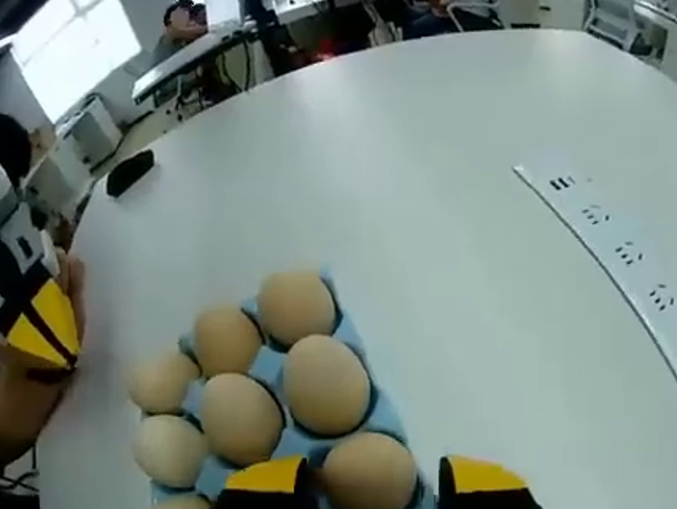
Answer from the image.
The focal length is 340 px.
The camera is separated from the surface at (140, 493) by 16 centimetres.
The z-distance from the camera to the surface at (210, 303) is 25 centimetres.
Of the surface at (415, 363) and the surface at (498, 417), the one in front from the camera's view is the surface at (498, 417).
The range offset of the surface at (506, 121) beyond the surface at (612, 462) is 20 centimetres.
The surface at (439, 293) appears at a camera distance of 20 centimetres.
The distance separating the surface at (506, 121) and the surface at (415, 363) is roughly 28 centimetres.
